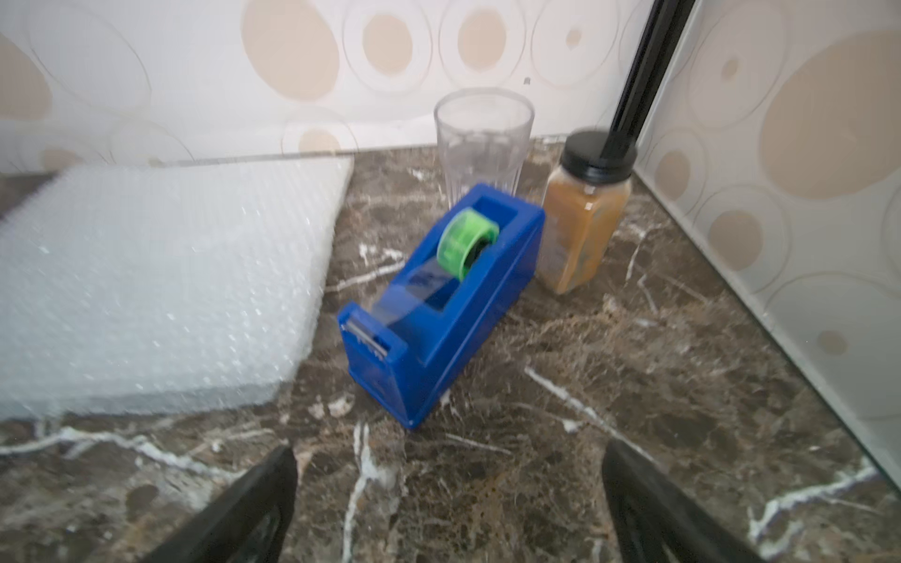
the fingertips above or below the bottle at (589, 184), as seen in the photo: Below
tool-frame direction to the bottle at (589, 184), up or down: Up
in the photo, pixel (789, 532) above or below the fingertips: Below
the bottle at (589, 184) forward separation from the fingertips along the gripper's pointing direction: 136 mm
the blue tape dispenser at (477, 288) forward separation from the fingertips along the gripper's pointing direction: 99 mm
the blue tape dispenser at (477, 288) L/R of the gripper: Right
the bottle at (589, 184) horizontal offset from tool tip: 85 mm right
